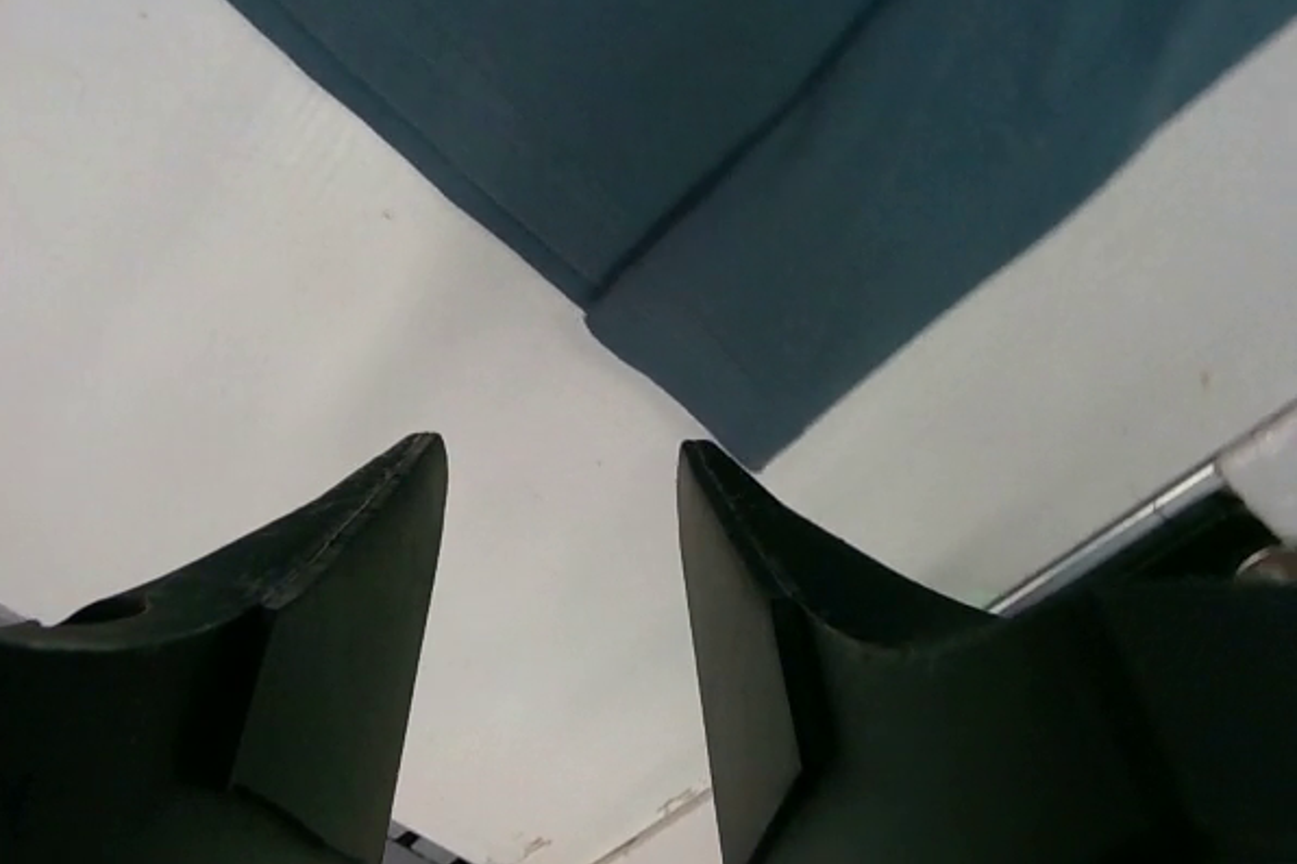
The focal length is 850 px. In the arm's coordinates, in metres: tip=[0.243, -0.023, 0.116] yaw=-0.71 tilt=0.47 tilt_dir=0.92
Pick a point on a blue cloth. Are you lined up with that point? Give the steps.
Blue cloth: pixel (767, 81)
Going straight down, the gripper lands at: (583, 270)
Error right in the picture: about 0.047 m
Error up in the picture: about 0.052 m
Picture right, in the arm's axes = (cos(yaw), sin(yaw)) = (cos(-0.71), sin(-0.71)) = (0.758, -0.652)
Picture up, in the arm's axes = (-sin(yaw), cos(yaw)) = (0.652, 0.758)
Move = error right * picture right + error up * picture up = 0.047 * (0.758, -0.652) + 0.052 * (0.652, 0.758) = (0.070, 0.009) m
Target = tip + move = (0.243, -0.023) + (0.070, 0.009) = (0.313, -0.014) m
Length of the move = sqrt(0.070^2 + 0.009^2) = 0.071 m
Lined up (within 0.02 m)? 0.071 >= 0.02, so no
